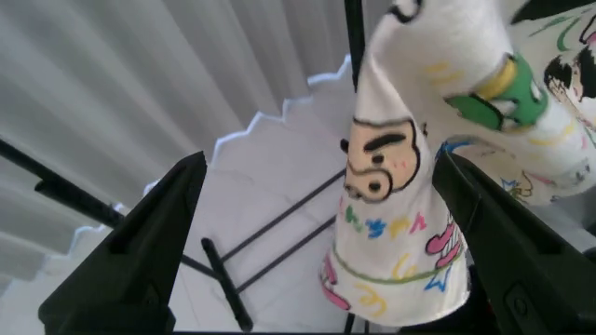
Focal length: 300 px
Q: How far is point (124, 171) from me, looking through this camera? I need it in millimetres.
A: Estimated at 1345 millimetres.
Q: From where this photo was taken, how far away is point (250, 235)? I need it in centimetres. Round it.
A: Looks like 120 centimetres.
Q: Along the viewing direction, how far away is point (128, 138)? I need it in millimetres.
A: Depth: 1245 millimetres.
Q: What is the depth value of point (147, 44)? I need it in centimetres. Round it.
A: Around 106 centimetres.
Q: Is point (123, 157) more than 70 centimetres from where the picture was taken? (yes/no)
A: Yes.
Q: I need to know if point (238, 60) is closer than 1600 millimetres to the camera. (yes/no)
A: Yes.
